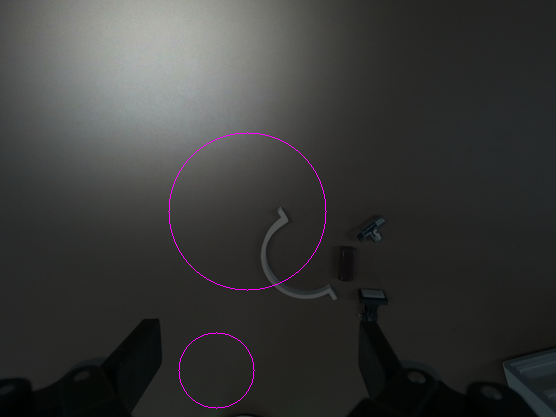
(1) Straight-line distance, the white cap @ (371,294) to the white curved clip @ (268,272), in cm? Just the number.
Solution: 19.5
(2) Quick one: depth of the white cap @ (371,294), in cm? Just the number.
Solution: 62.3
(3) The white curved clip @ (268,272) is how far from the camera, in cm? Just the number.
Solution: 63.4
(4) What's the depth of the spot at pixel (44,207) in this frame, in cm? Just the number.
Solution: 65.7
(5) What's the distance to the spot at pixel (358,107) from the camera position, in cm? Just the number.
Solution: 59.4
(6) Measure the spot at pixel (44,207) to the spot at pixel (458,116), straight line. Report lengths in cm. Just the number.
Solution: 79.7
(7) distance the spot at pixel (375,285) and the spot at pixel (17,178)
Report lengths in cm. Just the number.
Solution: 72.5
